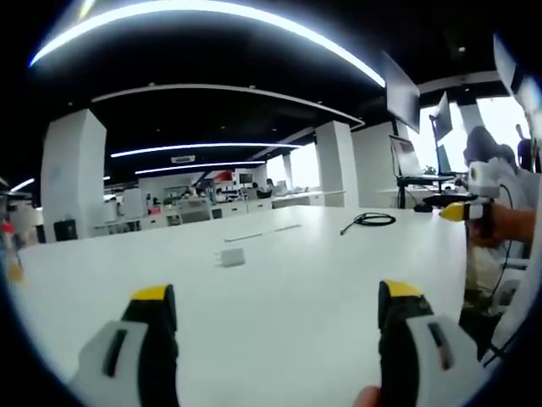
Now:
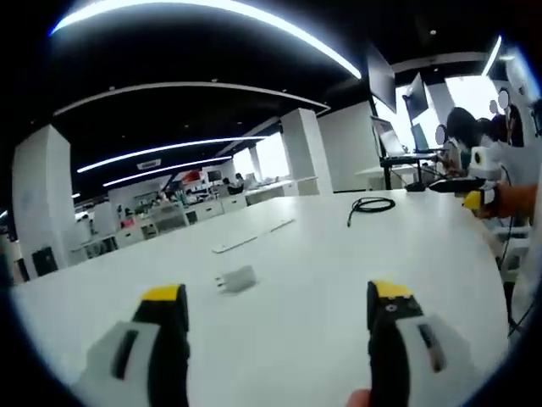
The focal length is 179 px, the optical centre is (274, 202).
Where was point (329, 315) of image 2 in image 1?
[281, 293]
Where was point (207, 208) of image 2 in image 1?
[233, 207]
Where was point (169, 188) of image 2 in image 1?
[200, 185]
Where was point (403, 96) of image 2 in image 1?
[430, 116]
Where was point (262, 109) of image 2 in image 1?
[298, 119]
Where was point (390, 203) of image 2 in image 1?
[391, 220]
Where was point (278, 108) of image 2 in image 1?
[313, 119]
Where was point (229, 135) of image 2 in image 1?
[264, 140]
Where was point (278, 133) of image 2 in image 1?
[312, 144]
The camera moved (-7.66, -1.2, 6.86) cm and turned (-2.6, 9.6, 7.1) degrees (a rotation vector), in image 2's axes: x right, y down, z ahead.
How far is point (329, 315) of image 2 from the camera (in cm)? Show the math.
In image 1: (281, 293)
Lens distortion: too large to triangulate
Depth ≈ 16.9 cm
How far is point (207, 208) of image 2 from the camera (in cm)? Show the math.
In image 1: (233, 207)
Lens distortion: small
With the camera's turn undone = (233, 207) rotated by (2.6, -9.6, -7.1) degrees = (200, 206)
Disparity in x = 200 - 207 = -7 px, too small to triangulate
Depth ≈ 240.8 cm
